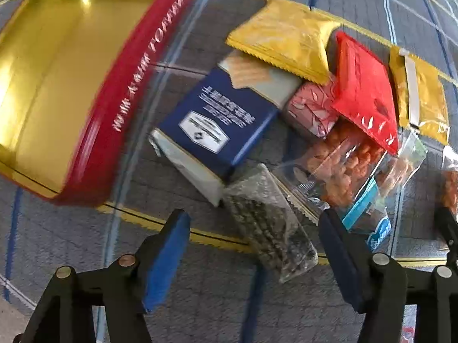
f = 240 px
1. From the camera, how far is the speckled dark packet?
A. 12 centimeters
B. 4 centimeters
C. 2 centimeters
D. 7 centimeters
A
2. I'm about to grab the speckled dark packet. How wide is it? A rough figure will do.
3 centimeters
